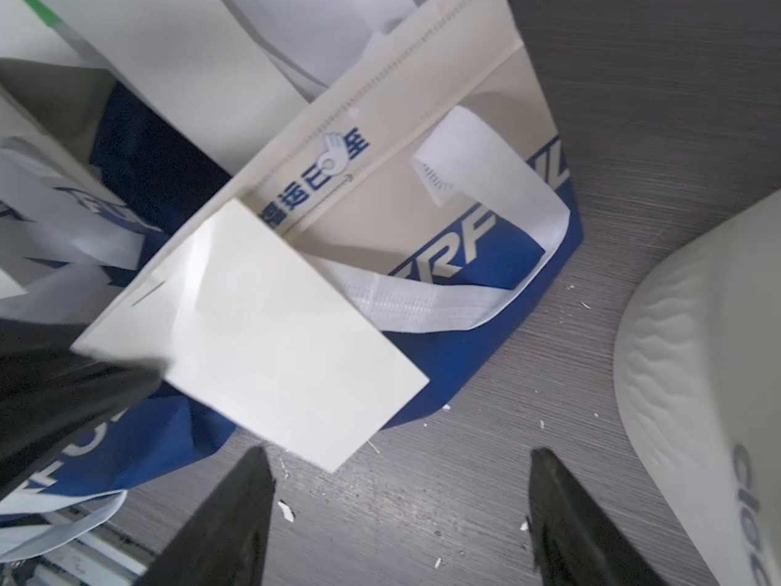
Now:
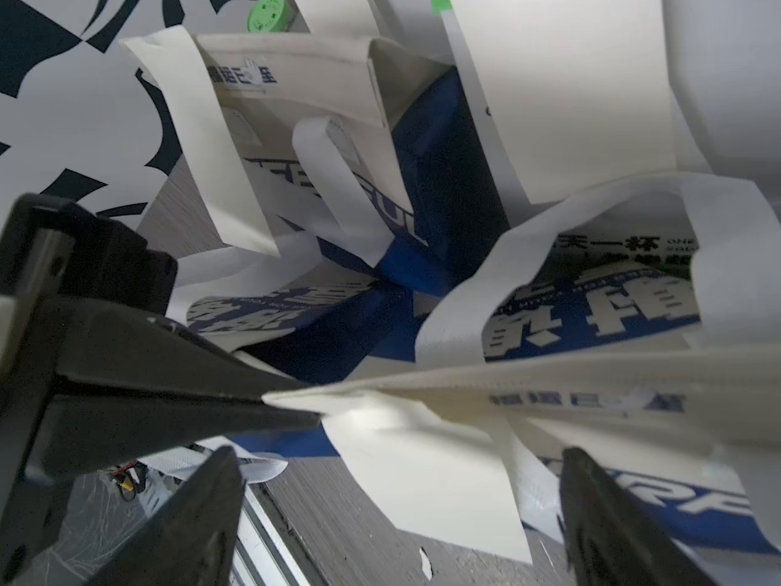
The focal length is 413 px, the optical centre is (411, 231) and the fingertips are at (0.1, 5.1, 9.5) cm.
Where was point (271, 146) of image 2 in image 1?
out of view
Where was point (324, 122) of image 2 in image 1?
out of view
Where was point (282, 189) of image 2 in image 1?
[16, 230]
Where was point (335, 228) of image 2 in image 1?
[77, 248]
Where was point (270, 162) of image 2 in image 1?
out of view
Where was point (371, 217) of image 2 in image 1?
[104, 225]
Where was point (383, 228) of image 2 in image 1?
[122, 231]
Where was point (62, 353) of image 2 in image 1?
out of view
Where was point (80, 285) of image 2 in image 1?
out of view
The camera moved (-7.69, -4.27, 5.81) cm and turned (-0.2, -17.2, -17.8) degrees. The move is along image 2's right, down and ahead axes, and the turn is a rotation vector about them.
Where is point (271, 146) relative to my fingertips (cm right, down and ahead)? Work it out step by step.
Match in image 1: out of view, so can't triangulate
Depth by eye ≈ 27.3 cm
Right of the camera ≈ -9.2 cm
Down from the camera ≈ -5.3 cm
From the fingertips = (right, down, depth) − fingertips = (-9.2, -5.3, 27.3) − (0.1, 5.1, 9.5) = (-9.3, -10.4, 17.8) cm
Between the fingers? no
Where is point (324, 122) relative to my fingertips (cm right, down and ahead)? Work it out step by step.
Match in image 1: out of view, so can't triangulate
Depth by eye ≈ 20.7 cm
Right of the camera ≈ -4.3 cm
Down from the camera ≈ -5.1 cm
From the fingertips = (right, down, depth) − fingertips = (-4.3, -5.1, 20.7) − (0.1, 5.1, 9.5) = (-4.4, -10.2, 11.2) cm
Between the fingers? no
